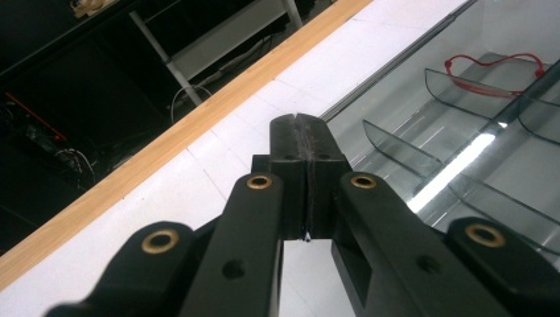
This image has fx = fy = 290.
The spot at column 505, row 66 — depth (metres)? 0.20 m from the camera.
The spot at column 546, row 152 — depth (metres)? 0.15 m from the camera.
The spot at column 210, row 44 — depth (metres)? 1.53 m from the camera.
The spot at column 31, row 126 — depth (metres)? 1.43 m from the camera.
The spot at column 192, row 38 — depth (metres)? 1.47 m from the camera.
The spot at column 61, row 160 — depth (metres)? 1.46 m from the camera.
